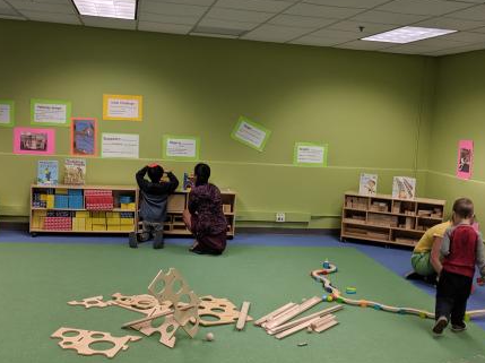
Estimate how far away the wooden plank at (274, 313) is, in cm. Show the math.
Edges: (254, 325), (293, 302)
Physical size ~ 40.9 cm
Size in the image = sqrt((293 - 254)**2 + (325 - 302)**2) = 45 px
Focal length ~ 540 px
Depth = focal length * physical size / size in the image = 540 * 40.9 / 45 = 490.8 cm
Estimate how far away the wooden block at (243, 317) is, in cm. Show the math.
Edges: (247, 301), (239, 330)
Physical size ~ 26.7 cm
Size in the image = sqrt((247 - 239)**2 + (330 - 301)**2) = 30 px
Depth = focal length * physical size / size in the image = 540 * 26.7 / 30 = 480.6 cm
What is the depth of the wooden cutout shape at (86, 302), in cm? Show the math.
Edges: (67, 302), (111, 301)
Physical size ~ 39.8 cm
Size in the image = sqrt((111 - 67)**2 + (302 - 301)**2) = 44 px
Depth = focal length * physical size / size in the image = 540 * 39.8 / 44 = 488.5 cm
